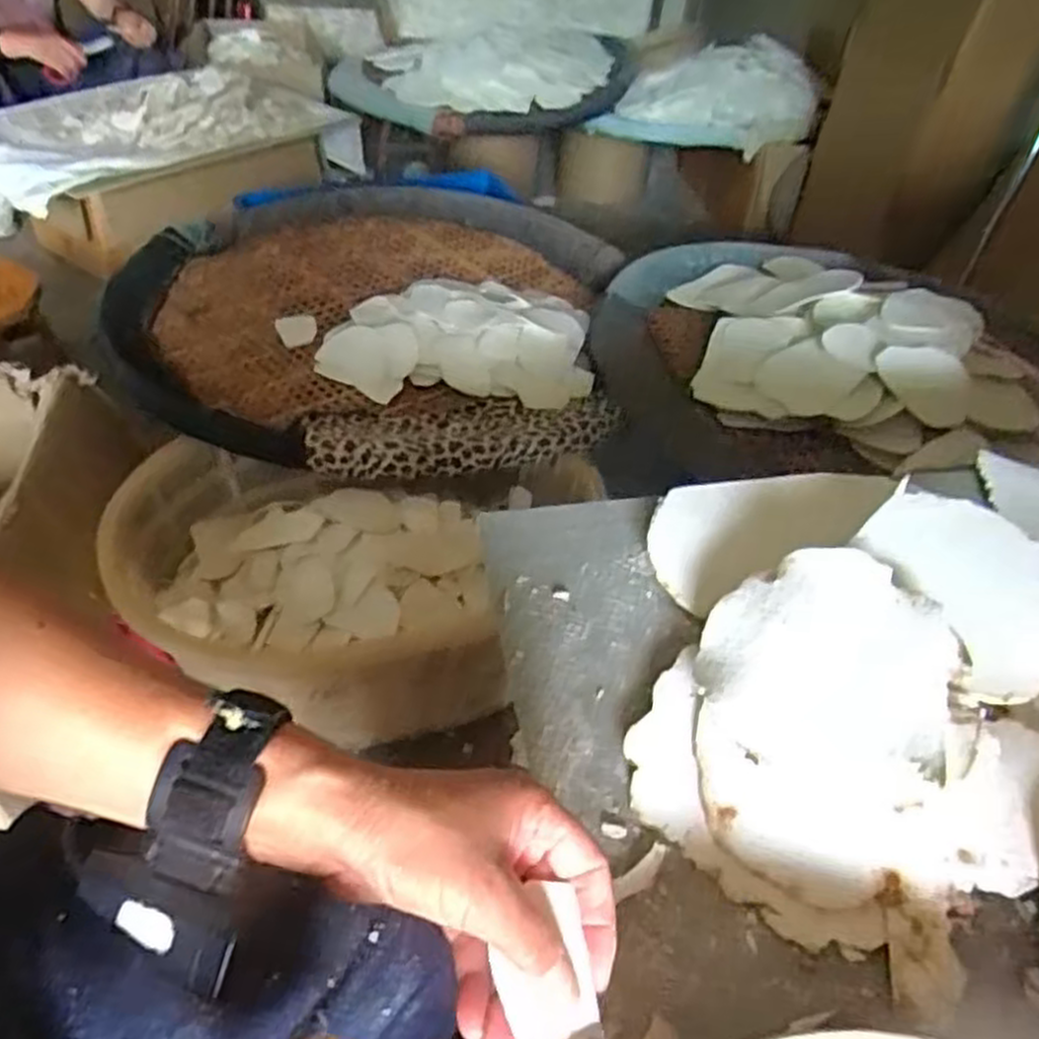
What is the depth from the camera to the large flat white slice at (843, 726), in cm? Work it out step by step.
Edge pixels: (827, 549), (827, 908)
True size across the view: about 18.6 cm
Apparent size = 908 - 549 = 359 px
Focal length: about 800 px
Depth = focal length * true size / apparent size = 800 * 18.6 / 359 = 41.4 cm
